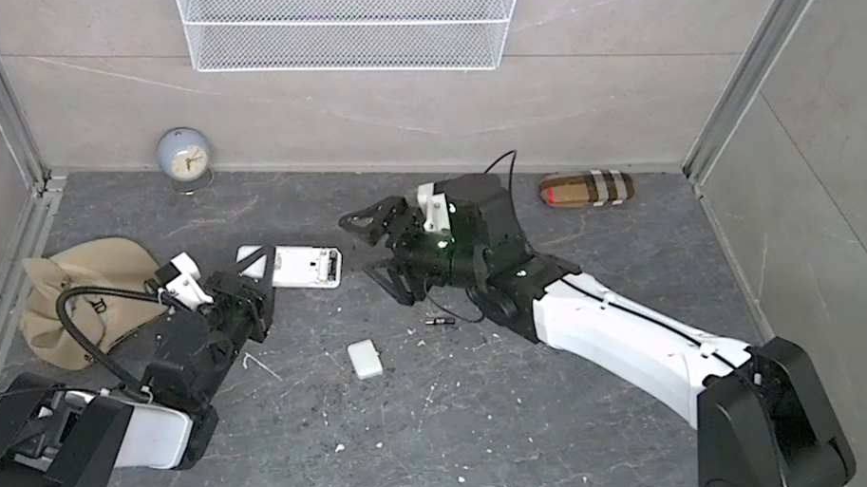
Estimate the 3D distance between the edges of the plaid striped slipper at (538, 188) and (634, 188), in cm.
16.0
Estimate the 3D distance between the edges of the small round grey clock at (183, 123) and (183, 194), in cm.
12.3
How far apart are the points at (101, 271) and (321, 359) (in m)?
0.353
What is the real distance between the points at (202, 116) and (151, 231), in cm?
21.4
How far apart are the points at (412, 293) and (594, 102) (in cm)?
56.3
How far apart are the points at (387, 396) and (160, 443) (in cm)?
38.6
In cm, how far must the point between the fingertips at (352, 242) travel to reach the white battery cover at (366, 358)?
21.3
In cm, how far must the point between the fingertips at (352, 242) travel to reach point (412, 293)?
10.4
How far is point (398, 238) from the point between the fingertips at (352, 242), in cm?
11.1
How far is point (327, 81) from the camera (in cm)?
112.5
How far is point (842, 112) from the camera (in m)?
0.942
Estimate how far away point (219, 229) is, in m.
1.149
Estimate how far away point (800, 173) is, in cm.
101.8
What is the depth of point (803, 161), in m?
1.011
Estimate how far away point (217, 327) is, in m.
0.785
